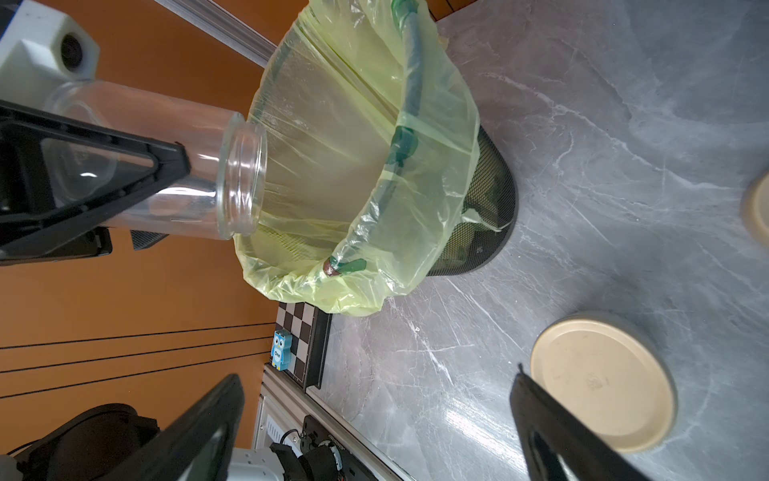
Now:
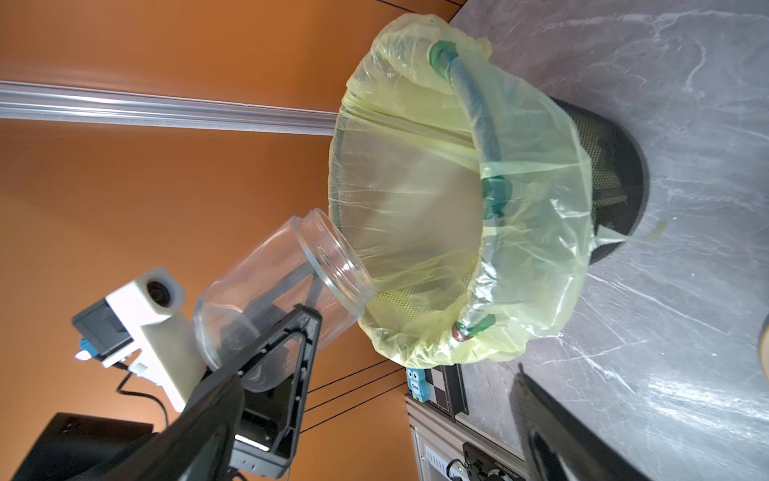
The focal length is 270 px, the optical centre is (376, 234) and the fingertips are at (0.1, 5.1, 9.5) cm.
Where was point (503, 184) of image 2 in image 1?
[411, 138]
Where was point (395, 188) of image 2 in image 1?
[320, 137]
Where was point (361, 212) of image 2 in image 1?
[278, 144]
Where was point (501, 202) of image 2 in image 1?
[405, 153]
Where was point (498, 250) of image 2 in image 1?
[388, 195]
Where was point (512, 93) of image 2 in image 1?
[446, 77]
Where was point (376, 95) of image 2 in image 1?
[334, 27]
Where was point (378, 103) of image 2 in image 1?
[333, 37]
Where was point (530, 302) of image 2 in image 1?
[398, 254]
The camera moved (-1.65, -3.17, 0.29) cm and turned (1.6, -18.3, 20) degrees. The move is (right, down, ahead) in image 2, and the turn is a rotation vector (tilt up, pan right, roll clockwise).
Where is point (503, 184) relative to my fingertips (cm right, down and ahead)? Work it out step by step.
Same point in image 1: (411, 138)
Lens distortion: small
Without the rotation = (411, 138) rotated by (-1.6, 18.3, -20) degrees = (465, 117)
Disparity in y = 117 − 184 = -67 px
Pixels from centre = 117 − 234 = -117 px
Depth = (focal length × move down − pixels from centre × move ahead) / disparity = (270 × (-3.17) − (-117) × 0.29) / (-67) = (-855.9 − (-33.93)) / (-67) = -821.97 / (-67) = 12.3 cm
Right of the camera = (x − centre x) × depth / focal length = (503 − 376) × 12.3 / 270 = 5.8 cm
Down from the camera = (y − centre y) × depth / focal length = (184 − 234) × 12.3 / 270 = -2.3 cm
From the fingertips = (right, down, depth) − fingertips = (5.8, -2.3, 12.3) − (0.1, 5.1, 9.5) = (5.7, -7.4, 2.8) cm
If I closed now, would that point be between the fingertips? no
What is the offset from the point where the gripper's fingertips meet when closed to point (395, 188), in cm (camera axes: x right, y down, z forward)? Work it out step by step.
Same point in image 1: (320, 137)
Lens distortion: small, but non-square pixels can throw off triangulation
Estimated depth ≈ 33.6 cm
Right of the camera ≈ 2.4 cm
Down from the camera ≈ -5.4 cm
From the fingertips = (right, down, depth) − fingertips = (2.4, -5.4, 33.6) − (0.1, 5.1, 9.5) = (2.3, -10.5, 24.1) cm
If I closed now, would that point be between the fingertips? no
